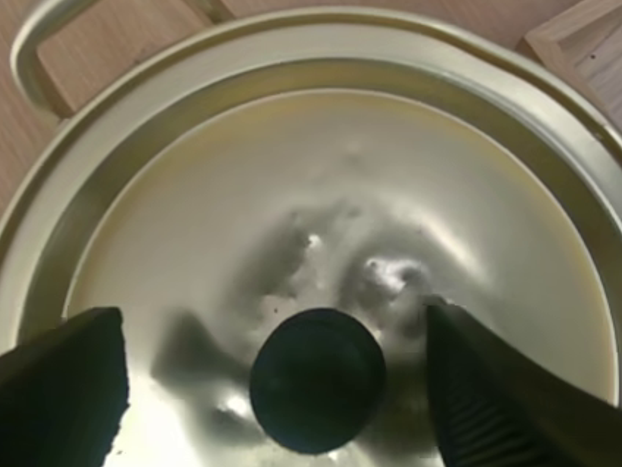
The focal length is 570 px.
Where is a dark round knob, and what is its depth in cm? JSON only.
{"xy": [317, 372], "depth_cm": 10.4}
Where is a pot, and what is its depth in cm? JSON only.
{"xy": [360, 162], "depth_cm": 14.1}
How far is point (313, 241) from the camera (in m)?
0.14
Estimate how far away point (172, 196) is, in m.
0.14
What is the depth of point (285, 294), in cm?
13.2
